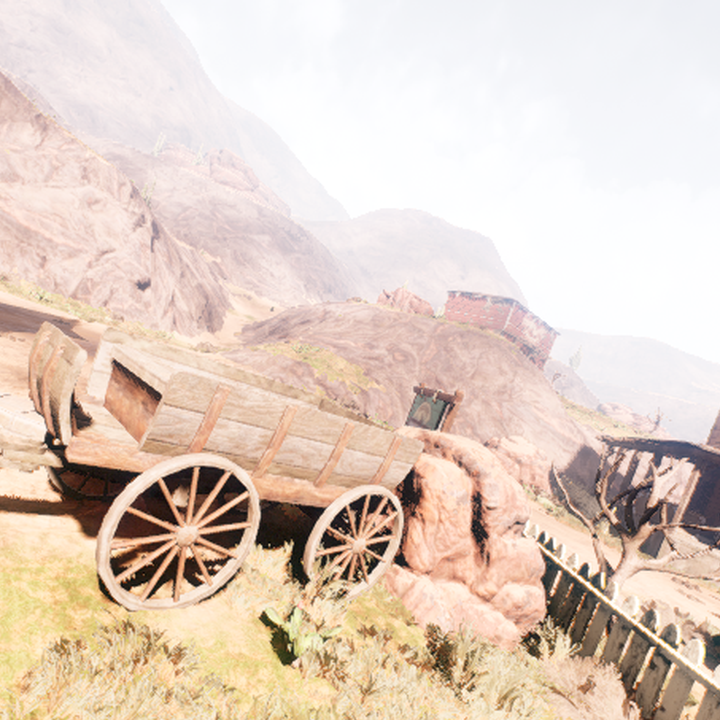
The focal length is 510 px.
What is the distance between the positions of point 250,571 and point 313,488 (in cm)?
93

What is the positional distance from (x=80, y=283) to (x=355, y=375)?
16565 mm

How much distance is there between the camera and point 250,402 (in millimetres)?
3598

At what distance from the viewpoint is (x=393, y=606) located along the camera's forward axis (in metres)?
4.81

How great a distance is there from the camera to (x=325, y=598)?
158 inches

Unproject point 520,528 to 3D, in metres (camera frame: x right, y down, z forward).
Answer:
(1.68, 1.81, 5.51)

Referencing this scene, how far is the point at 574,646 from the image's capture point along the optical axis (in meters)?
5.00

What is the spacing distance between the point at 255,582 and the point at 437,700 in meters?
1.66

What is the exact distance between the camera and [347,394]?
26444mm

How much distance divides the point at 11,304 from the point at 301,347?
1595cm

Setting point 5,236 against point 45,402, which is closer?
point 45,402

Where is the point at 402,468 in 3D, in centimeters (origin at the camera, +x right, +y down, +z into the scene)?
(40, 106, 498)

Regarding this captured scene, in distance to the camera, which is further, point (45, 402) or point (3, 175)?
point (3, 175)

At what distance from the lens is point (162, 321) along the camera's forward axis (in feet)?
105

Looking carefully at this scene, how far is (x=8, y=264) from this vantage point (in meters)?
25.4

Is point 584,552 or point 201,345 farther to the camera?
point 201,345

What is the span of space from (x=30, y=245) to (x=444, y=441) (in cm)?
2979

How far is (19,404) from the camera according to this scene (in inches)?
209

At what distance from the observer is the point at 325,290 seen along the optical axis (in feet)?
231

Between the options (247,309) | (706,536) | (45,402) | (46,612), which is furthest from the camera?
(247,309)

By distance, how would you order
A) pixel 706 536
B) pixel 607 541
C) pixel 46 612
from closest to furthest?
pixel 46 612, pixel 607 541, pixel 706 536

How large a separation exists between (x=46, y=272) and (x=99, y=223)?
5394mm

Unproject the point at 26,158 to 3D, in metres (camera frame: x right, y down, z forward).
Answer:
(-20.30, -12.20, 29.72)
